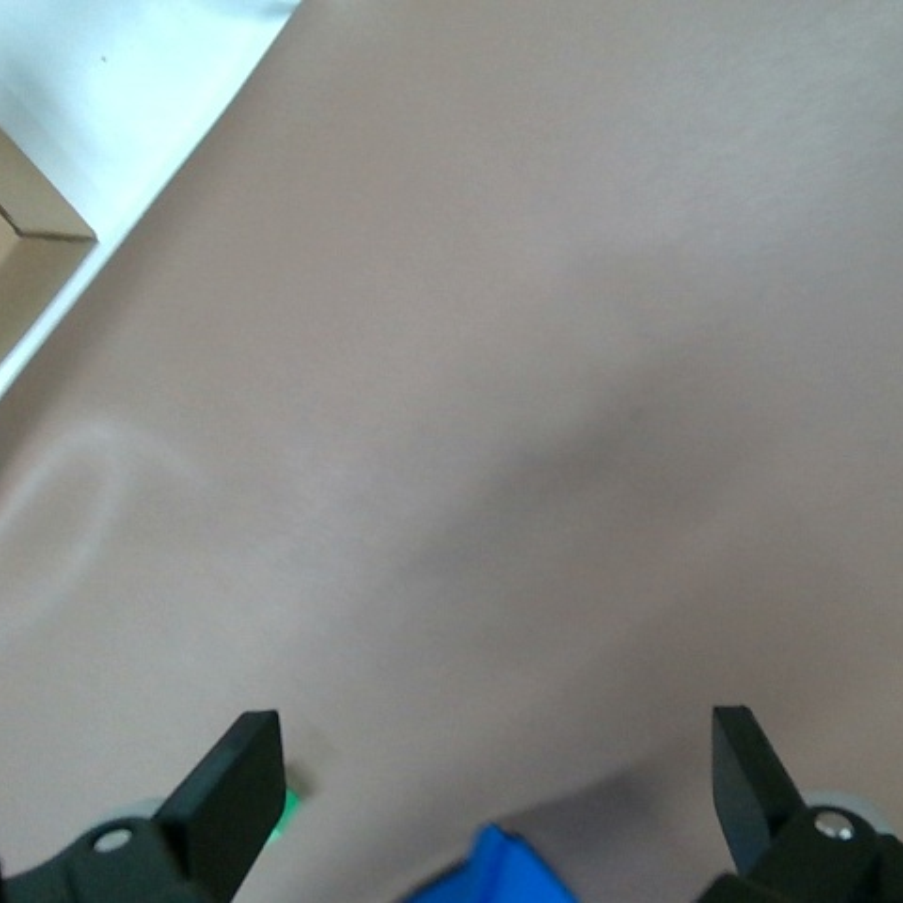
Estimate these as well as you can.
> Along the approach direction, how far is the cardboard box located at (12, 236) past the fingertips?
Roughly 28.0 cm ahead of the tips.
